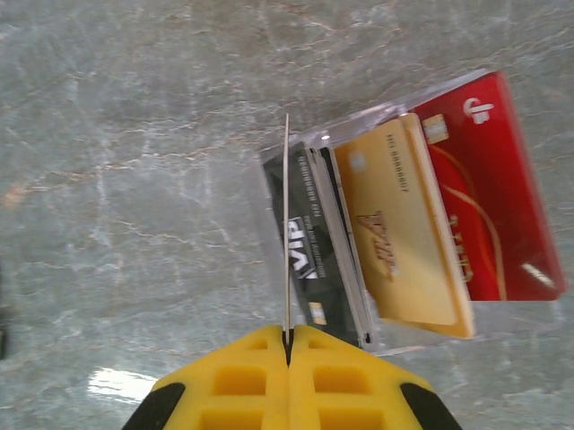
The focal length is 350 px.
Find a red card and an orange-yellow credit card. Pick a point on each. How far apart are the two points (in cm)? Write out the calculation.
Red card: pixel (479, 156), depth: about 13.6 cm
Orange-yellow credit card: pixel (415, 284), depth: about 14.5 cm
Difference in the image plane: about 5.6 cm
Depth difference = 14.5 - 13.6 = 0.9 cm
Distance = sqrt(difference in the image plane^2 + depth difference^2) = sqrt(5.6^2 + 0.9^2) = 5.7 cm
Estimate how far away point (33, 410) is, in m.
0.223
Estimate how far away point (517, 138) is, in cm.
12.8
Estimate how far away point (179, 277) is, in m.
0.213
